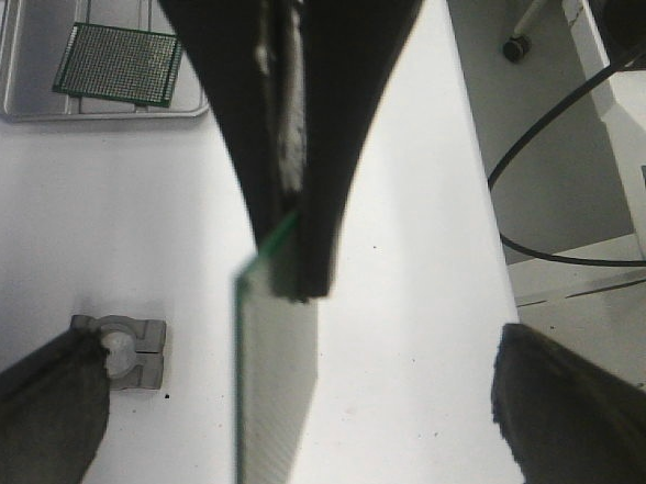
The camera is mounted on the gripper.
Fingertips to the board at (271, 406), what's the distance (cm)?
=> 1.2 cm.
